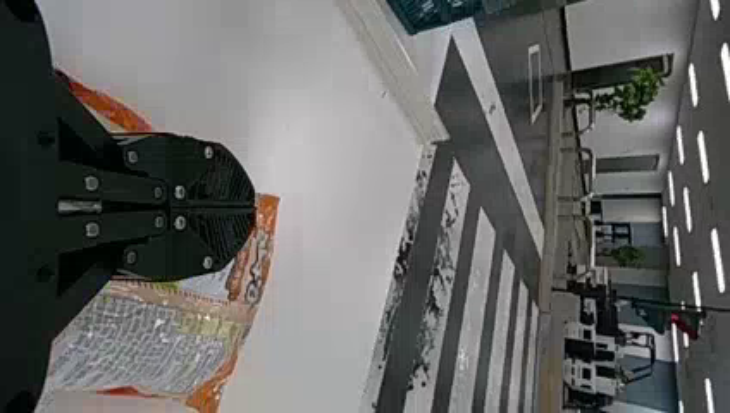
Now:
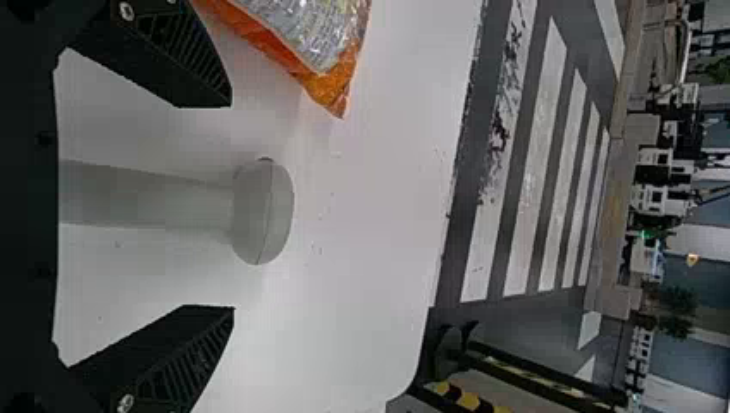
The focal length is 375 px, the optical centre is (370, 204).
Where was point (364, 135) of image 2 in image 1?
out of view
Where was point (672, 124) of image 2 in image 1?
[590, 302]
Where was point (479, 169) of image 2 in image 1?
[411, 350]
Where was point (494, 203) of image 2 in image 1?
[426, 387]
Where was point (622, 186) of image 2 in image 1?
[554, 359]
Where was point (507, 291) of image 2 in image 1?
out of view
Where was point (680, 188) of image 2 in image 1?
[607, 364]
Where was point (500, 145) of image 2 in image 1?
[433, 324]
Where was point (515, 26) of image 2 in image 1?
[449, 213]
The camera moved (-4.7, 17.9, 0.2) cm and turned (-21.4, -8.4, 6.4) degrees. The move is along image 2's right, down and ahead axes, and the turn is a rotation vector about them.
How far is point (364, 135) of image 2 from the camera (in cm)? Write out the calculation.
Same point in image 1: out of view, so can't triangulate
Depth by eye ≈ 37.4 cm
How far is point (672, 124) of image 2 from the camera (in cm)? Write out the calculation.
Same point in image 1: (590, 302)
Lens distortion: small
With the camera's turn undone = (590, 302) rotated by (21.4, 8.4, -6.4) degrees = (670, 132)
Parallax in y = 132 - 124 = 8 px, too small to triangulate
Depth by eye ≈ 705.0 cm
